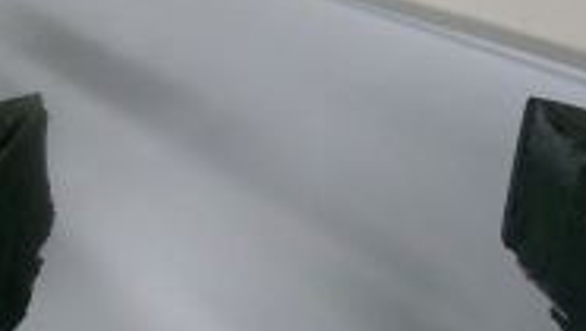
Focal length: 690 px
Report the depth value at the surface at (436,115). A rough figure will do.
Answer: Along the camera's viewing axis, the surface at (436,115) is 9 in out.
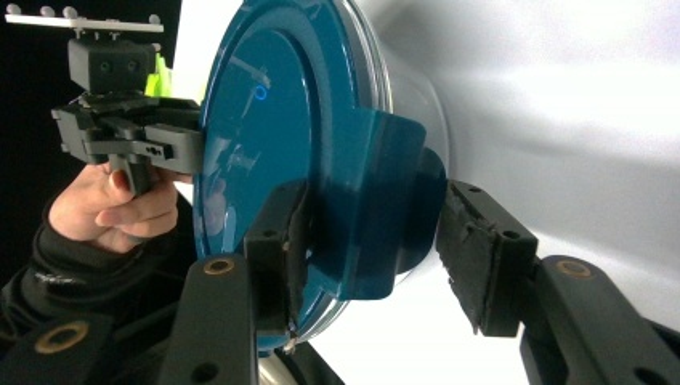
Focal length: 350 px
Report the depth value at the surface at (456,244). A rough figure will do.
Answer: Along the camera's viewing axis, the surface at (456,244) is 3 in out.
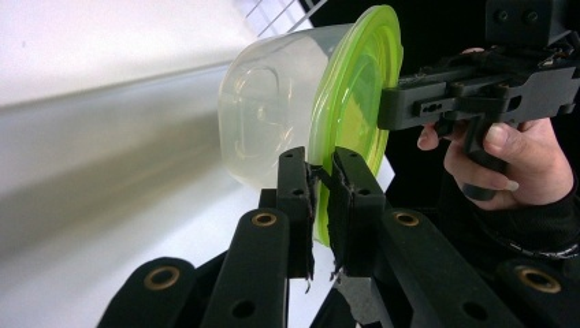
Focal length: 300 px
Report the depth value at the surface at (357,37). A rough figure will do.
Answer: Along the camera's viewing axis, the surface at (357,37) is 5 in out.
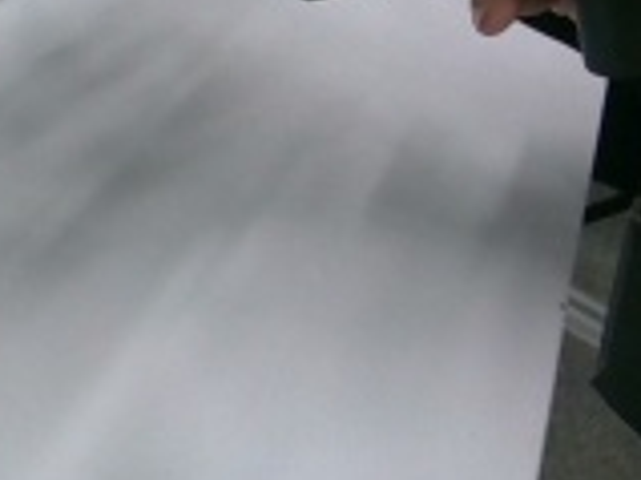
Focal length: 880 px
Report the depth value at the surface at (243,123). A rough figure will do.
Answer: Along the camera's viewing axis, the surface at (243,123) is 14 in out.
